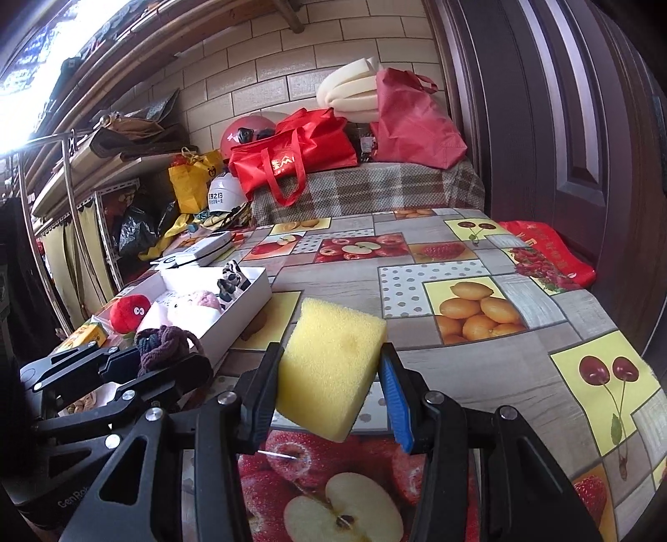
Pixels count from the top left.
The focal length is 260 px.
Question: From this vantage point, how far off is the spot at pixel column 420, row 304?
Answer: Close to 281 millimeters.

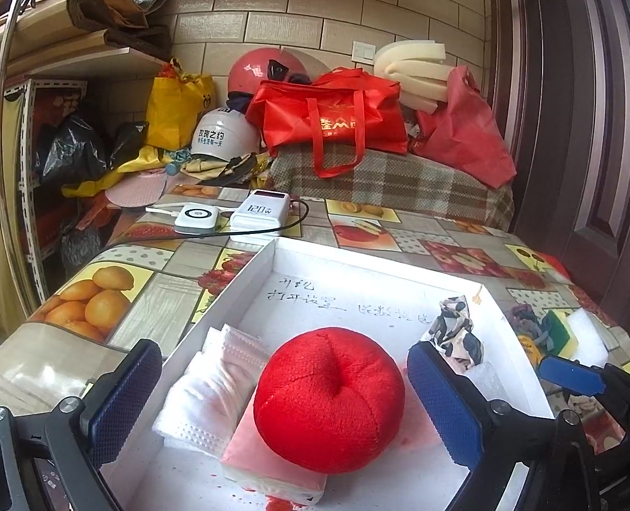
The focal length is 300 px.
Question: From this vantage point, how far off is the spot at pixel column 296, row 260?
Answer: Close to 320 millimeters.

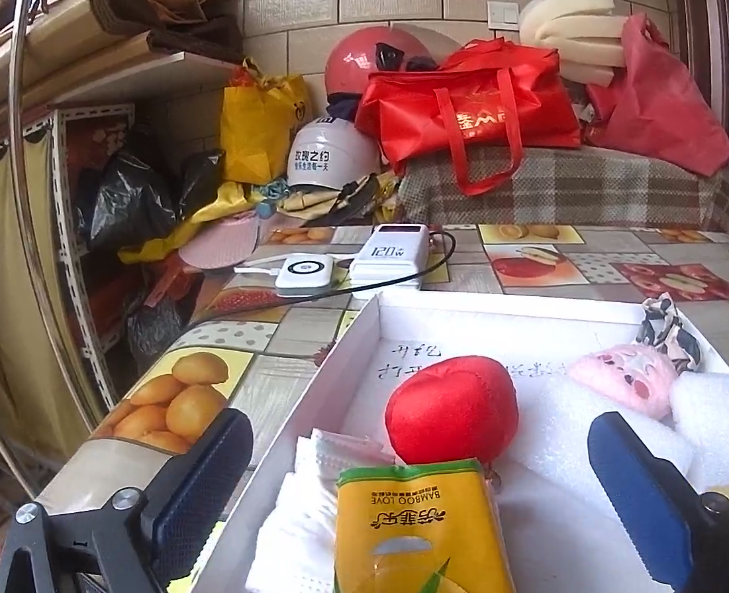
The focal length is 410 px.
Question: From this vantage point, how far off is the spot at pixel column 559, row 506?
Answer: Close to 161 millimeters.

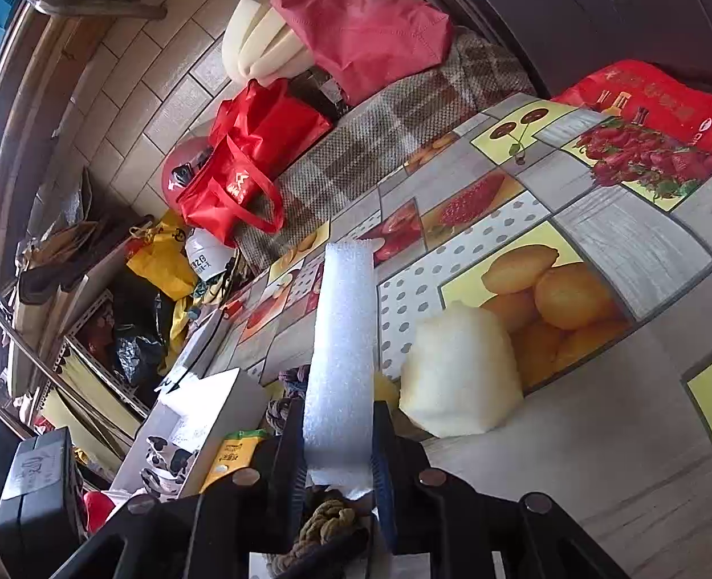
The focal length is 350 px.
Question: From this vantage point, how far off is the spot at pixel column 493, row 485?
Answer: Close to 123 millimeters.

